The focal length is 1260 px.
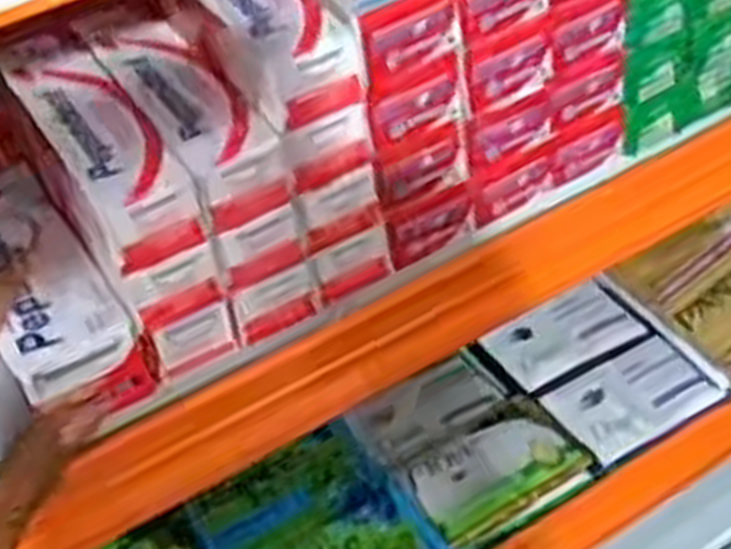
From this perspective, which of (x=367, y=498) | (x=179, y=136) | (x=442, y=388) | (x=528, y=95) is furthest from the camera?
(x=442, y=388)

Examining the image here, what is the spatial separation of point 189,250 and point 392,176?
0.271 ft

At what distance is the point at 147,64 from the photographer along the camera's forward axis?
46.3 cm

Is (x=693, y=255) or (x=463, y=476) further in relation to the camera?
(x=693, y=255)

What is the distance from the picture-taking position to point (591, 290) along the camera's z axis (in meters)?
0.750

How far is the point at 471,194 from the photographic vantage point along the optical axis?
488mm

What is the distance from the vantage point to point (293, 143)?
1.399 feet

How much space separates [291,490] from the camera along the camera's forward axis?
63.7 centimetres

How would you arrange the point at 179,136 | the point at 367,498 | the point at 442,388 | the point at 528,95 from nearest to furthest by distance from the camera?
the point at 179,136 → the point at 528,95 → the point at 367,498 → the point at 442,388

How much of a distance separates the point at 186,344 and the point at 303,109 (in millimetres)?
94

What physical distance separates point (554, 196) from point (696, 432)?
0.231m

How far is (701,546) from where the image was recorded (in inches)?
32.02

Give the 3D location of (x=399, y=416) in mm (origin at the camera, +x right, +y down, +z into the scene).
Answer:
(18, 77, 689)

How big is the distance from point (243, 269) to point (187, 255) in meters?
0.025

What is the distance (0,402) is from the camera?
462 mm

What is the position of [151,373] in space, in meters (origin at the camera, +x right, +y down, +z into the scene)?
(-0.075, 0.035, 0.448)

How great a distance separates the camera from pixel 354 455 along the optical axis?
653 mm

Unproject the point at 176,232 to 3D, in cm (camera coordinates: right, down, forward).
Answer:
(-6.2, -1.4, 41.6)

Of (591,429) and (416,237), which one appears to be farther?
(591,429)

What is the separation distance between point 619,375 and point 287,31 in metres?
0.352

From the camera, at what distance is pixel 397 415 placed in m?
0.691

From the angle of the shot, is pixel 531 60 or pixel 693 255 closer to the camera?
pixel 531 60

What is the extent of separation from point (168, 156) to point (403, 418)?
0.996ft
